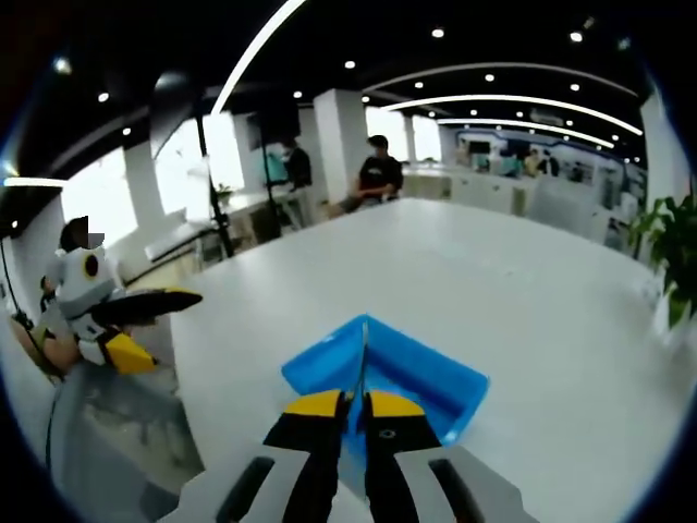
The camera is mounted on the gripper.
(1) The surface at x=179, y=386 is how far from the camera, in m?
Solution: Approx. 0.246 m.
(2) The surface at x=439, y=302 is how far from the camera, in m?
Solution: Approx. 0.369 m.
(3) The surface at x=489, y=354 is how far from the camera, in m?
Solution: Approx. 0.254 m.
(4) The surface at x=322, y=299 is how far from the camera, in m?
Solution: Approx. 0.420 m.
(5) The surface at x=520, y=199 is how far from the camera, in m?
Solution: Approx. 2.051 m.
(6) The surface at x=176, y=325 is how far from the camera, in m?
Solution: Approx. 0.382 m.
